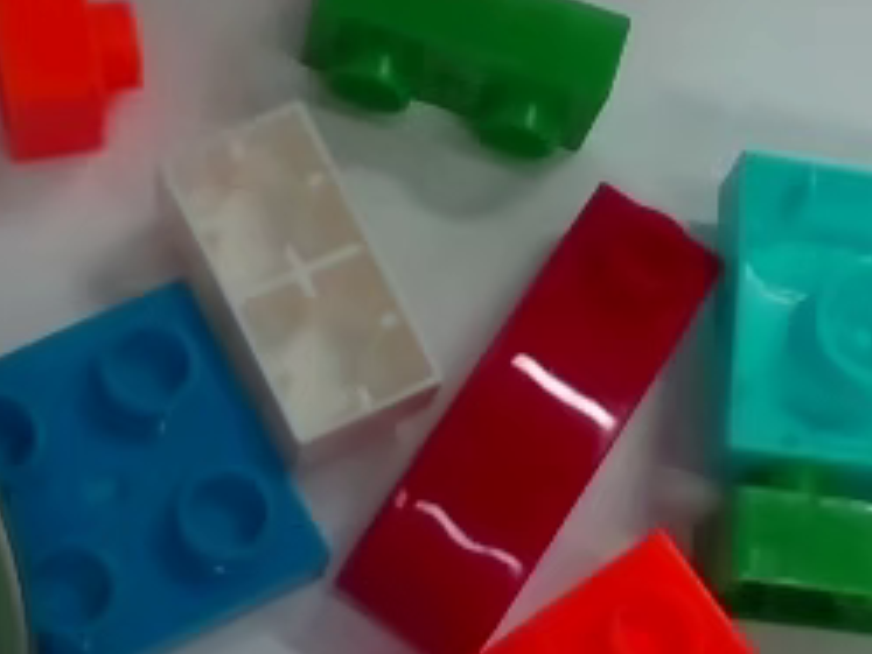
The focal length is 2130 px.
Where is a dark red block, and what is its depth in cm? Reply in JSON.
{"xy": [523, 438], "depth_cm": 20.5}
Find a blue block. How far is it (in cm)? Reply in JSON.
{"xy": [155, 519], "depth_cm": 19.6}
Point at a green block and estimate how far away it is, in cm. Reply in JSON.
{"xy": [485, 47], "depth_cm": 21.1}
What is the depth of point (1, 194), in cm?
21.4
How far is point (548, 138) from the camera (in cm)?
21.5
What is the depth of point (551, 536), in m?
0.202
